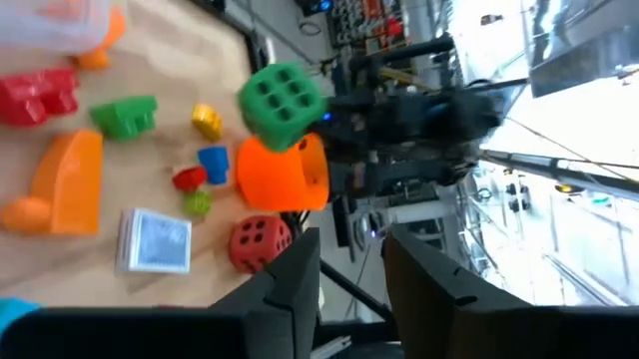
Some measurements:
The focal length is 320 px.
### Compared with the spot now at the image centre, does the red block at [36, 93] slip out of the picture later or earlier when the camera turns left?
later

### To crop the red block at [36, 93] out of this picture while leaving the green die at [281, 100] in, which edge, right or left, should the crop come from?
left

